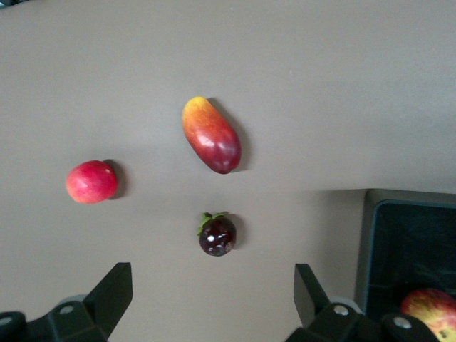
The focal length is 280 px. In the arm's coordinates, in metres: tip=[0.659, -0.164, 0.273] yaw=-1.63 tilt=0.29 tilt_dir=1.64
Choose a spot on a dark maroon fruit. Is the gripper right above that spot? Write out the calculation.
Dark maroon fruit: at (217, 235)
Where the gripper would land: (274, 191)
Offset right in the image ≈ -0.079 m
Offset up in the image ≈ -0.060 m
Image right, in the arm's axes = (cos(yaw), sin(yaw)) = (cos(-1.63), sin(-1.63)) = (-0.059, -0.998)
Image up, in the arm's axes = (-sin(yaw), cos(yaw)) = (0.998, -0.059)
Move = offset right * image right + offset up * image up = -0.079 * (-0.059, -0.998) + (-0.060) * (0.998, -0.059) = (-0.055, 0.082) m
Target = tip + move = (0.659, -0.164) + (-0.055, 0.082) = (0.604, -0.082) m
Length of the move = sqrt((-0.055)^2 + 0.082^2) = 0.099 m
Lined up (within 0.02 m)? 0.099 >= 0.02, so no
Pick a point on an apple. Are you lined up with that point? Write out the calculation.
Apple: at (430, 311)
Where the gripper would land: (274, 191)
Offset right in the image ≈ 0.197 m
Offset up in the image ≈ -0.132 m
Image right, in the arm's axes = (cos(yaw), sin(yaw)) = (cos(-1.63), sin(-1.63)) = (-0.059, -0.998)
Image up, in the arm's axes = (-sin(yaw), cos(yaw)) = (0.998, -0.059)
Move = offset right * image right + offset up * image up = 0.197 * (-0.059, -0.998) + (-0.132) * (0.998, -0.059) = (-0.143, -0.189) m
Target = tip + move = (0.659, -0.164) + (-0.143, -0.189) = (0.516, -0.353) m
Length of the move = sqrt((-0.143)^2 + (-0.189)^2) = 0.237 m
Lined up (within 0.02 m)? 0.237 >= 0.02, so no
